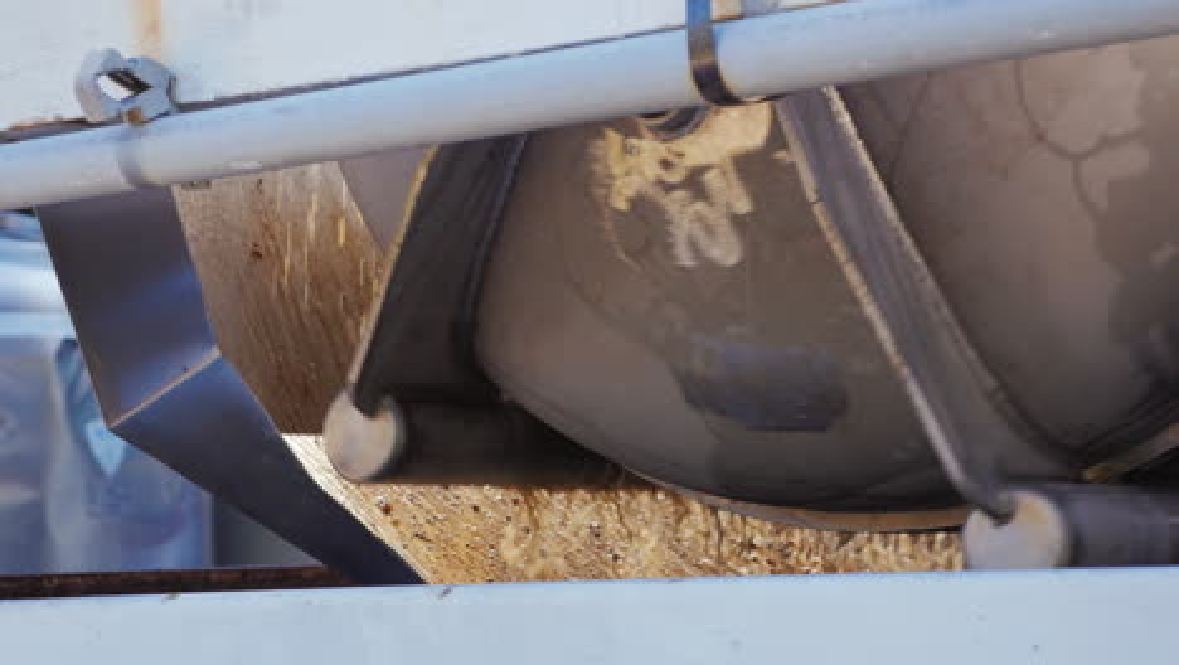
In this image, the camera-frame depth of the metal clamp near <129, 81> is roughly 5 feet.
